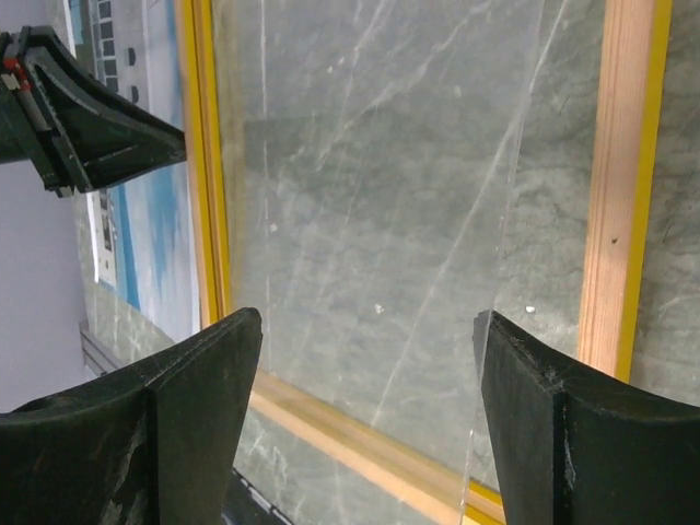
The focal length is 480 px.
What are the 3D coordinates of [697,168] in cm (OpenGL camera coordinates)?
(12.3, 3.3, -15.7)

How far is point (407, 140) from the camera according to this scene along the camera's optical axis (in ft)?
0.822

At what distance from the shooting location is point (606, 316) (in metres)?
0.184

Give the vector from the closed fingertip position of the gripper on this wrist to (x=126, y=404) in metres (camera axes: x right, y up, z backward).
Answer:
(-0.041, -0.004, 0.072)

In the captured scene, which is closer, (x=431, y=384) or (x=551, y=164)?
(x=551, y=164)

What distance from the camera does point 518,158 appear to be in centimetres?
20.6

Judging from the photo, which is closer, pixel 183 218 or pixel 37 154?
pixel 37 154

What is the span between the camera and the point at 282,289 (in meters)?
0.359

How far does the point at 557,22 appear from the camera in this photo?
0.604 ft

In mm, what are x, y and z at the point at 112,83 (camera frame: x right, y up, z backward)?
(-254, 192, -525)

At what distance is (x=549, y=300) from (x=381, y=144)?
4.87 inches

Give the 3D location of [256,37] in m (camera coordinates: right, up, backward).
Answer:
(-0.064, 0.155, -0.331)

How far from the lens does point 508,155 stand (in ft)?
0.689

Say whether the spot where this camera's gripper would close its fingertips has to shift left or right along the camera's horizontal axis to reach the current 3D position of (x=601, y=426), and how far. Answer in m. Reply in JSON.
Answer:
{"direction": "right", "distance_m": 0.028}

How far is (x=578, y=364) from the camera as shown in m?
0.093

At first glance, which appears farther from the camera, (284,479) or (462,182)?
(284,479)

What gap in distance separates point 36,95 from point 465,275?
29.7 cm

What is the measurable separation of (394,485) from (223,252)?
0.230 meters

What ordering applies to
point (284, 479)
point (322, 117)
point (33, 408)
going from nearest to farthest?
point (33, 408) → point (322, 117) → point (284, 479)

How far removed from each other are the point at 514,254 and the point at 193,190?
289 mm

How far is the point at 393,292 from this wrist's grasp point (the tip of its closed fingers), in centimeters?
12.9

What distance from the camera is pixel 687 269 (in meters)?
0.165

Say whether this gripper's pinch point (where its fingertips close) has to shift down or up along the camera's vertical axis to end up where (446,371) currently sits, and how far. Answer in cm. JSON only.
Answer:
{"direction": "down", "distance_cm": 4.2}

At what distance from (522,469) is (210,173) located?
0.352m

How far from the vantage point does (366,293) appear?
29.4cm

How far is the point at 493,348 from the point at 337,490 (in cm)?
27.9

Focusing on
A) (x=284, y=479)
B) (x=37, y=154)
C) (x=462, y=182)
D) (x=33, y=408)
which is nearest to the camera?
(x=33, y=408)
